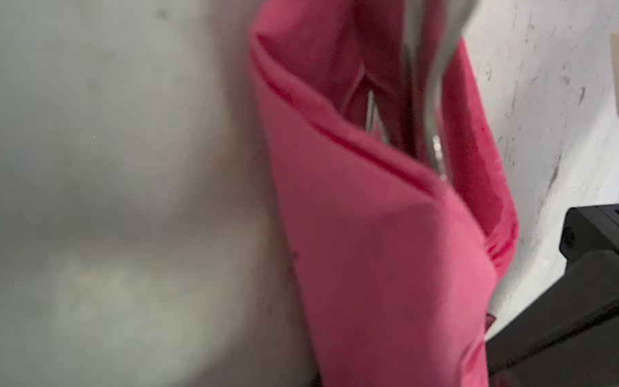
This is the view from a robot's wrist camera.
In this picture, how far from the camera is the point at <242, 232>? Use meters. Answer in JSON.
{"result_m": 0.075}

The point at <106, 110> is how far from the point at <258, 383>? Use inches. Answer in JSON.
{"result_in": 2.1}

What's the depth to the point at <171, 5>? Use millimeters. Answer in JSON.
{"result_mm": 55}

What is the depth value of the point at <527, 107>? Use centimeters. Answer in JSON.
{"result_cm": 14.6}

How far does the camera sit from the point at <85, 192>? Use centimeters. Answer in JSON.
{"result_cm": 5.7}

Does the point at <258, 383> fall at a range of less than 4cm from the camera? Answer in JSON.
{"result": false}

